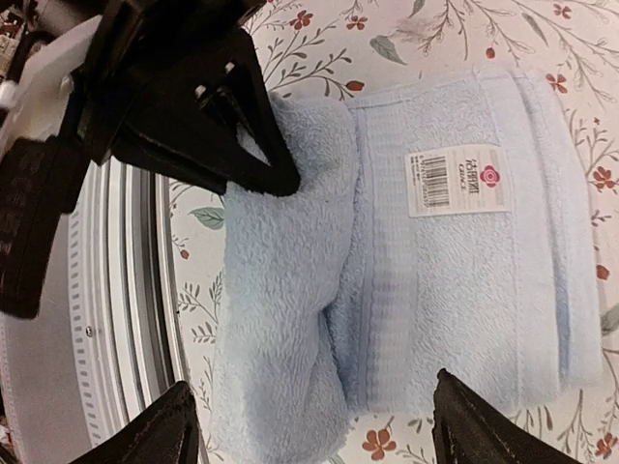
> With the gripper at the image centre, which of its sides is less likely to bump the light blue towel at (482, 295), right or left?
left
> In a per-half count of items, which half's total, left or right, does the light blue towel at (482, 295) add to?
right
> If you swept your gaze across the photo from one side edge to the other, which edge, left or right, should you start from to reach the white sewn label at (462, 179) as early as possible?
right
